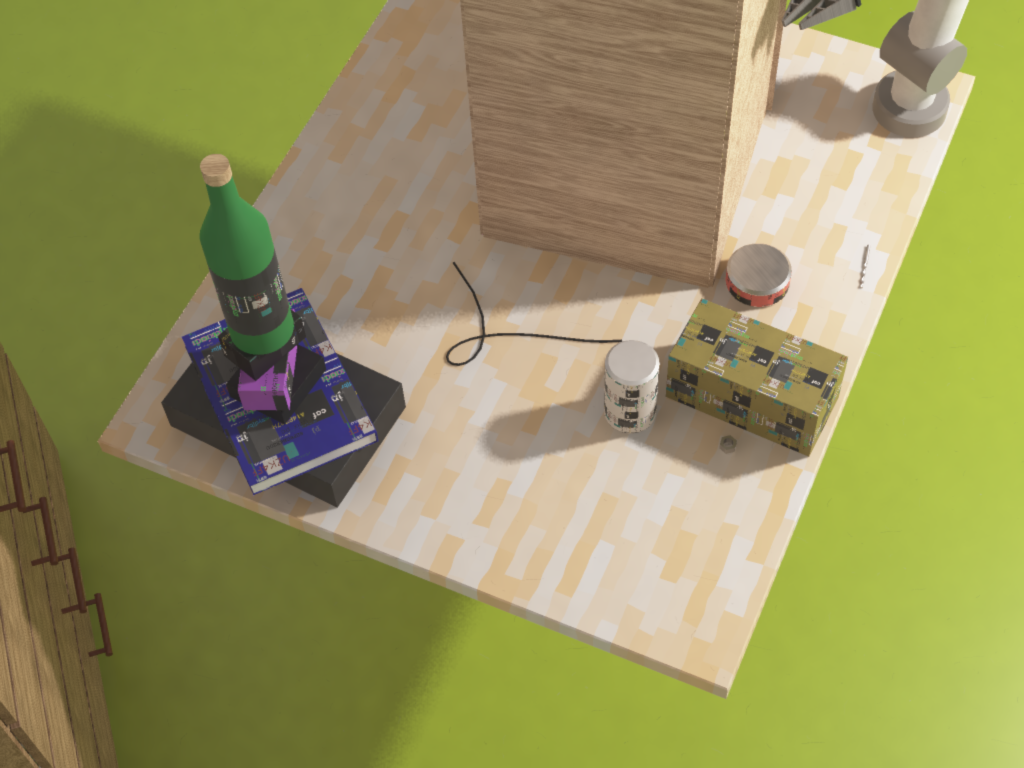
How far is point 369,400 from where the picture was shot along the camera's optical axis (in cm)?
211.8

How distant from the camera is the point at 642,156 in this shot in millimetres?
2076

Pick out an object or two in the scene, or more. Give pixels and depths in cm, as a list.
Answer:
- box (755,376): 207.0 cm

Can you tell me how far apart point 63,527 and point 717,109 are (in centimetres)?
133.2

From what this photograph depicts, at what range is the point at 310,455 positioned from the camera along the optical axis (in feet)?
6.732

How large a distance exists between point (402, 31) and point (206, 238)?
810mm

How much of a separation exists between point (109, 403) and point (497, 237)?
963 millimetres

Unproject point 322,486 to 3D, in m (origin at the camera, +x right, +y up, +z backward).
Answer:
(-0.232, -0.125, -2.074)

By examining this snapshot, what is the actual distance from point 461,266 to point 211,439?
0.416 metres

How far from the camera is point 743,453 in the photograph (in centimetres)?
212.6

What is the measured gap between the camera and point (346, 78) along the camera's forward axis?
2485 mm

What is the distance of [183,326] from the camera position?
2.261 m

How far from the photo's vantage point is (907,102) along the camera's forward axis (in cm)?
235.7

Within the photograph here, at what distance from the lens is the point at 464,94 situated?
2460mm

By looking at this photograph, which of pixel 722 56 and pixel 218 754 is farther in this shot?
pixel 218 754

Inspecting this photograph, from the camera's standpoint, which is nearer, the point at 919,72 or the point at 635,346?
the point at 635,346

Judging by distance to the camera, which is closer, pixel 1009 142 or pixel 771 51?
pixel 771 51

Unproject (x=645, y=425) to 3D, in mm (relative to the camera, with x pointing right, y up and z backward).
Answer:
(168, -52, -2137)
